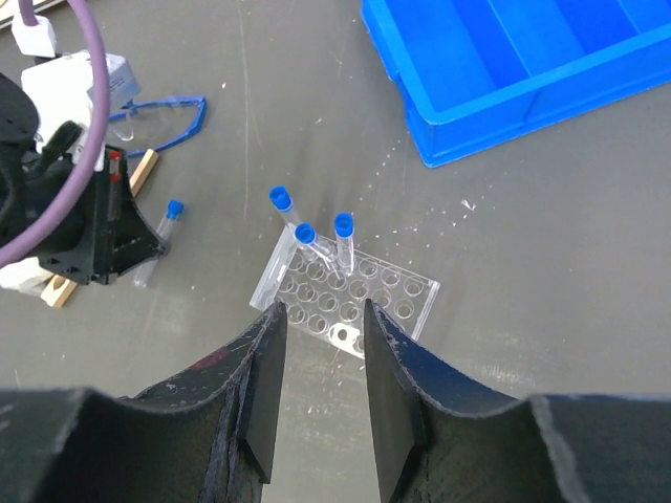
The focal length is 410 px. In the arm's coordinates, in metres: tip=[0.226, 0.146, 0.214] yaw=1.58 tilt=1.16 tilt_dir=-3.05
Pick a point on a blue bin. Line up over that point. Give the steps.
Blue bin: at (488, 72)
Spot straight below the gripper: (371, 345)
Offset right in the image: about 0.113 m
Offset up in the image: about 0.241 m
Image right, in the arm's axes = (cos(yaw), sin(yaw)) = (cos(1.58), sin(1.58)) = (-0.009, 1.000)
Image up, in the arm's axes = (-sin(yaw), cos(yaw)) = (-1.000, -0.009)
Move = offset right * image right + offset up * image up = 0.113 * (-0.009, 1.000) + 0.241 * (-1.000, -0.009) = (-0.242, 0.111) m
Goal = tip + move = (0.226, 0.146) + (-0.242, 0.111) = (-0.016, 0.257) m
Distance to move = sqrt((-0.242)^2 + 0.111^2) = 0.266 m
Lined up already (within 0.02 m)? 0.266 >= 0.02, so no
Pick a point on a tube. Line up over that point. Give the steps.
Tube: at (19, 246)
Spot straight below the gripper: (371, 345)
Offset right in the image: about -0.181 m
Offset up in the image: about 0.045 m
Image right, in the arm's axes = (cos(yaw), sin(yaw)) = (cos(1.58), sin(1.58)) = (-0.009, 1.000)
Image up, in the arm's axes = (-sin(yaw), cos(yaw)) = (-1.000, -0.009)
Move = offset right * image right + offset up * image up = -0.181 * (-0.009, 1.000) + 0.045 * (-1.000, -0.009) = (-0.043, -0.181) m
Goal = tip + move = (0.226, 0.146) + (-0.043, -0.181) = (0.183, -0.035) m
Distance to move = sqrt((-0.043)^2 + (-0.181)^2) = 0.186 m
Lined up already (within 0.02 m)? 0.186 >= 0.02, so no
